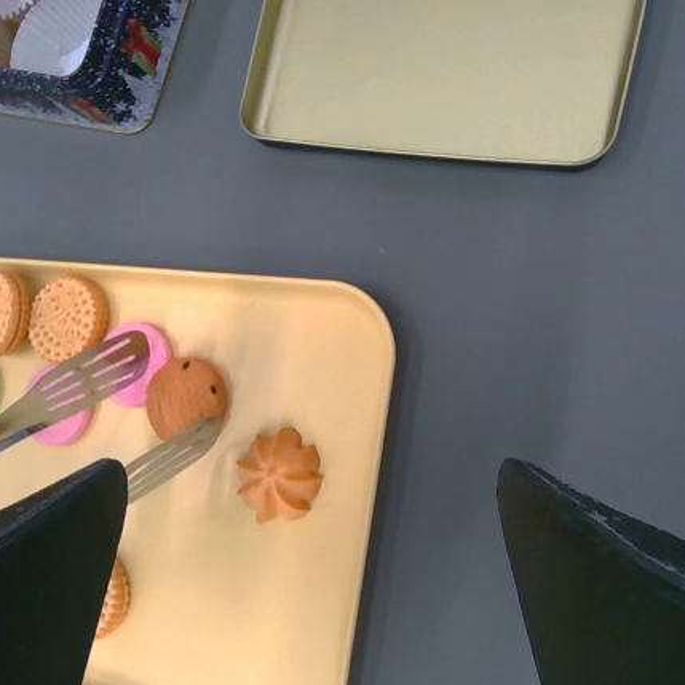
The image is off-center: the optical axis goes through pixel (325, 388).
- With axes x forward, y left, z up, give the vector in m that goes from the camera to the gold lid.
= (0.290, -0.059, 0.148)
